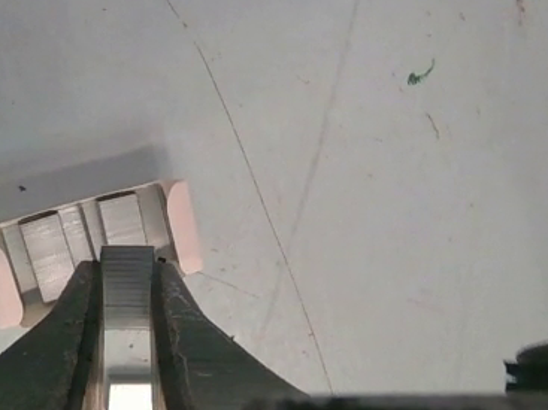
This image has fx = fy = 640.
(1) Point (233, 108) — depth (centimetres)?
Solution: 21.0 cm
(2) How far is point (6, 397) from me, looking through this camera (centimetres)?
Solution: 7.0 cm
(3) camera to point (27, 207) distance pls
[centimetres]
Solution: 18.8 cm
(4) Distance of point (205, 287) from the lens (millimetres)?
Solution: 215 mm
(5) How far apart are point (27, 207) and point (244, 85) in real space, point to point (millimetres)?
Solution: 79 mm
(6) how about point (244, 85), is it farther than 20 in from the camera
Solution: no
